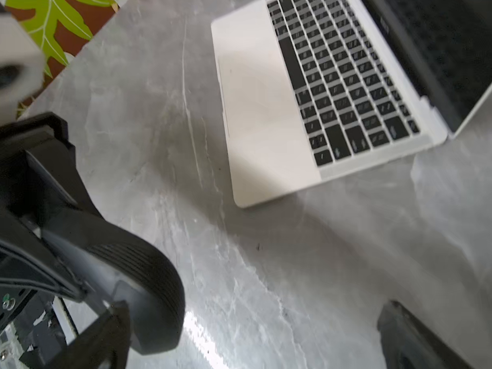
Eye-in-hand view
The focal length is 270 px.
### How far should the hand move laterally to line up with the laptop @ (364,61)?
Right by 12.4 centimetres

### Is the laptop @ (364,61) beyond where the jaws end up after a 20 centimetres advance along their pointing direction? (Y/N)
Y

